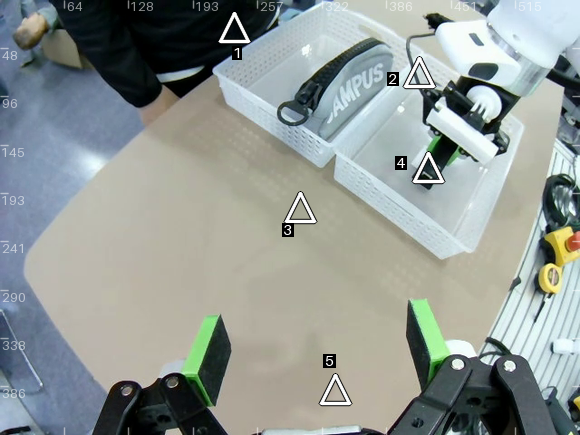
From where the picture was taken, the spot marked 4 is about 16.8 inches away.
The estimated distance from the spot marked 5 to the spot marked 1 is 25.1 inches.
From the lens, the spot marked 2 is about 19.7 inches away.
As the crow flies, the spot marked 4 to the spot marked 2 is 7.9 inches.
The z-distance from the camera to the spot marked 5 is 14.2 inches.
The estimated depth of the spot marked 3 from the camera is 17.5 inches.
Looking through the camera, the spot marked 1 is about 22.0 inches away.
